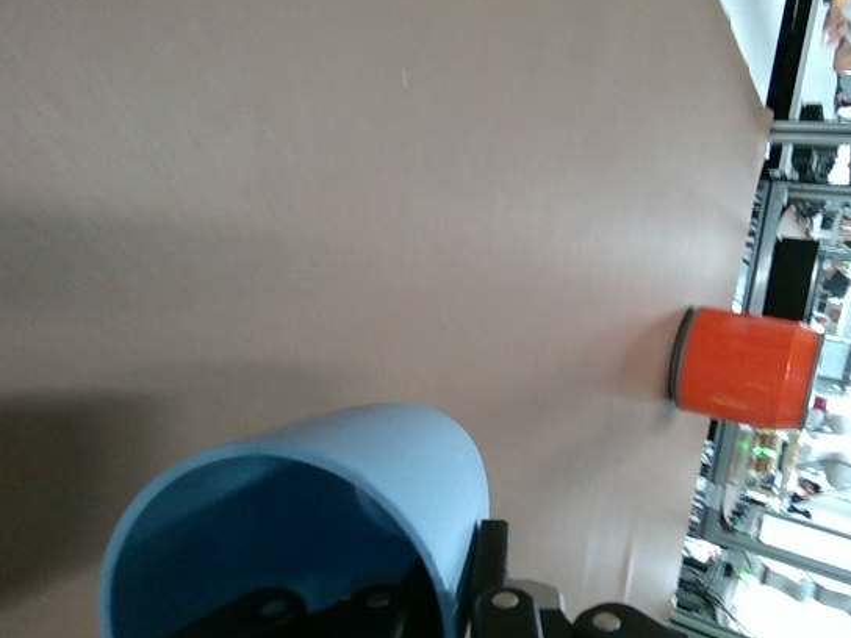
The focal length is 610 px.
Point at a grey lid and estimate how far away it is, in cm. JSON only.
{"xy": [679, 355], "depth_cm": 98.2}
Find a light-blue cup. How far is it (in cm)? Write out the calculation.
Pixel: (399, 476)
Edge pixels: (127, 511), (465, 567)
Apparent size = sqrt((465 - 127)^2 + (567 - 511)^2) = 343 px
Physical size ≈ 7.5 cm
Distance from the camera = focal length * physical size / apparent size = 610 * 7.5 / 343 = 13.3 cm
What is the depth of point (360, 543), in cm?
21.0
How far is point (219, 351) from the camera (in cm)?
25.1
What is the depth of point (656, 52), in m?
0.650
